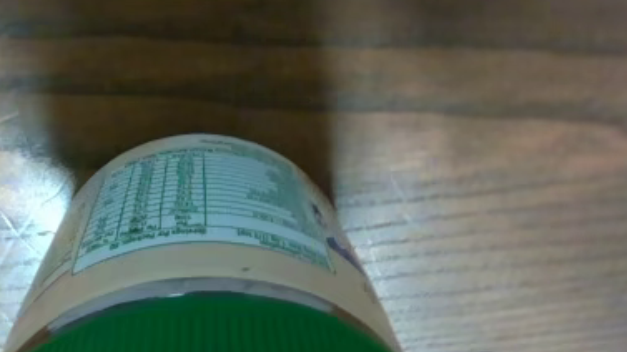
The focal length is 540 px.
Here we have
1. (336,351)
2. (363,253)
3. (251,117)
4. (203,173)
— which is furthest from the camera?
(363,253)

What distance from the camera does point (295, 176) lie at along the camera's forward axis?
10.4cm

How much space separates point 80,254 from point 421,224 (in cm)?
8.8

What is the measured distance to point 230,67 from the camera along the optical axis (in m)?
0.114

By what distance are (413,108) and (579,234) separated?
5.9 cm

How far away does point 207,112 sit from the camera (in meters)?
0.117

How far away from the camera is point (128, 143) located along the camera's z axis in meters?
0.116

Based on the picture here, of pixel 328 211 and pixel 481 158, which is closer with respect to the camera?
pixel 328 211

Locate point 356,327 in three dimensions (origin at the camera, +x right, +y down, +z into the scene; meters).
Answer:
(0.005, 0.020, 0.071)

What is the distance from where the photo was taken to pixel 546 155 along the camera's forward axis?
0.138 metres

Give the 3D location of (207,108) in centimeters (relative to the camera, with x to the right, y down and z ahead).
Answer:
(-2.3, -1.5, 11.7)

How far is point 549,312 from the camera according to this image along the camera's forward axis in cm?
15.9

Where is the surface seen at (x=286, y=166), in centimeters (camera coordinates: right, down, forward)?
(-0.6, -0.2, 10.7)

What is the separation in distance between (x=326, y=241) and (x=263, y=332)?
27 mm

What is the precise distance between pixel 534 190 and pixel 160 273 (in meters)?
0.104

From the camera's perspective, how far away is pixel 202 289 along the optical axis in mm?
65

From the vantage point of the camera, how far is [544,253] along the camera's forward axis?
15.0cm

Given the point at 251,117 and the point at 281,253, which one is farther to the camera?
the point at 251,117

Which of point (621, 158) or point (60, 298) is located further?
point (621, 158)

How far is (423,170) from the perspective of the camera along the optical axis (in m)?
0.133

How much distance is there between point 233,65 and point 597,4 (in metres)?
0.077

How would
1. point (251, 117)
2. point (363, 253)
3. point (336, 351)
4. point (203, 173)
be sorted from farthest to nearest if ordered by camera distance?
1. point (363, 253)
2. point (251, 117)
3. point (203, 173)
4. point (336, 351)

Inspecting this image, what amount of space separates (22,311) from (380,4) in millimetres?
89
